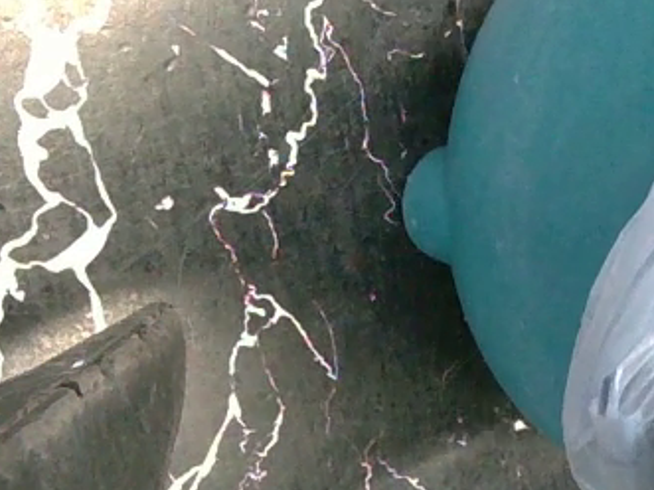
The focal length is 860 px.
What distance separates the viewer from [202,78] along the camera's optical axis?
0.741 ft

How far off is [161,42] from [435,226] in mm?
88

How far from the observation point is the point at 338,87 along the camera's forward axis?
0.245m

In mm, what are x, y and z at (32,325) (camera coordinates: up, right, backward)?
(-19, -70, -216)

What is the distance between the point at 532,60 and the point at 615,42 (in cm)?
2.4

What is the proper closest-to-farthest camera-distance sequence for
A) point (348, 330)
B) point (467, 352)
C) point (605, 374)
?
point (605, 374)
point (348, 330)
point (467, 352)

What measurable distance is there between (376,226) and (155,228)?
0.067m

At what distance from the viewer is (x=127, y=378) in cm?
12.5

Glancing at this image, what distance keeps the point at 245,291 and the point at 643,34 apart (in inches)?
5.23

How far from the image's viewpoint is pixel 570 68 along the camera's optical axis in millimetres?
162

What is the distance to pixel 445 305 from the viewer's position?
27.5cm

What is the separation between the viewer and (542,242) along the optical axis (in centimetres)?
16.6

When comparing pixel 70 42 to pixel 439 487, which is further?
pixel 439 487

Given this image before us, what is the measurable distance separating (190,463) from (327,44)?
0.122 metres

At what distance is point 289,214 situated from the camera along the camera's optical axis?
24.4 cm

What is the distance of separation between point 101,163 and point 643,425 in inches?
5.86

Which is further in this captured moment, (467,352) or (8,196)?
(467,352)

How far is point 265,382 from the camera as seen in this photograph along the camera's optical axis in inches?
9.79

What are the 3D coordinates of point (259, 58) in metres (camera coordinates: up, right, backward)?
(0.050, -0.017, -0.232)

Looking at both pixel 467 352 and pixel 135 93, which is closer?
pixel 135 93

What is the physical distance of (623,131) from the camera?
0.147m

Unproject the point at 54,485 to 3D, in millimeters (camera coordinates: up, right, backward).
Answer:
(-27, -31, -102)

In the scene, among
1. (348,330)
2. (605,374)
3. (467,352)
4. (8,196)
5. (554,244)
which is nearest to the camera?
(605,374)
